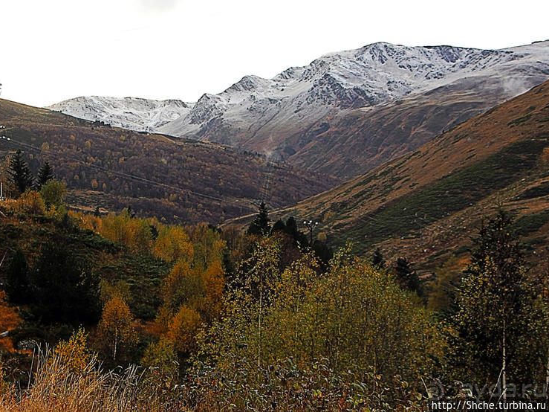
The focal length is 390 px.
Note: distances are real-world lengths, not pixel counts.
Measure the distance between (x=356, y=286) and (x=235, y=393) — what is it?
1062 centimetres

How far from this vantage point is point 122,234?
78.9m

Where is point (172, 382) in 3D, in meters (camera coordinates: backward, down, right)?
(-7.87, 3.54, -2.04)

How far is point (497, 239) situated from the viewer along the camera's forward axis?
15218 mm

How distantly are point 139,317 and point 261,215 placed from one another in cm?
1923

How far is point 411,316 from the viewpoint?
707 inches

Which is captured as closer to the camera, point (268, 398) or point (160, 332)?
point (268, 398)

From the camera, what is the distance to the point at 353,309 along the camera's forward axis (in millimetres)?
16347

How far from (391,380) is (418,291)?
5223cm

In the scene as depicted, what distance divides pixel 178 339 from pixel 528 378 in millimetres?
30807

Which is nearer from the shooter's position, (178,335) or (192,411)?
(192,411)

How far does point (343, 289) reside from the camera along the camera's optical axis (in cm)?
1716

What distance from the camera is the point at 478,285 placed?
1454 cm

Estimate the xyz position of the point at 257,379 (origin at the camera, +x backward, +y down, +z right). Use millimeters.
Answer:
(-11098, 4907, -482)

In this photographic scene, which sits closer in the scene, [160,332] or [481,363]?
[481,363]

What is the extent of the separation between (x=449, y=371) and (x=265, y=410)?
11.3m

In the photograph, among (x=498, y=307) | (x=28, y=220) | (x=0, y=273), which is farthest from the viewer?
(x=28, y=220)

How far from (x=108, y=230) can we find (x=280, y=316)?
69549mm

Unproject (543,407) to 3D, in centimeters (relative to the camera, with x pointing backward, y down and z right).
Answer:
(-1042, 533, 713)

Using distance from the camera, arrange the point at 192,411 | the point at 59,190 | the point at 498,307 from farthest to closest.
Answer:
the point at 59,190
the point at 498,307
the point at 192,411

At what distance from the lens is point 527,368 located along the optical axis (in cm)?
1304

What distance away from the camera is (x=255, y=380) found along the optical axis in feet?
37.1

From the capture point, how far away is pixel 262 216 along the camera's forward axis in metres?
51.9
